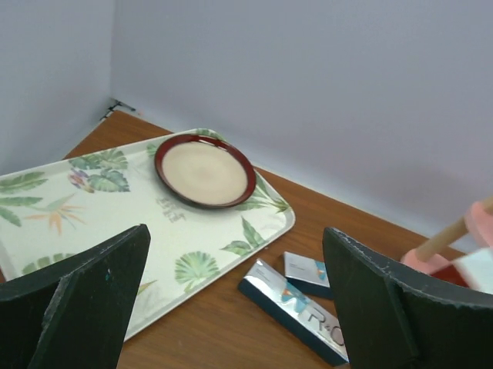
the tray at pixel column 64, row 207 from gripper fingertips ... 0.41 meters
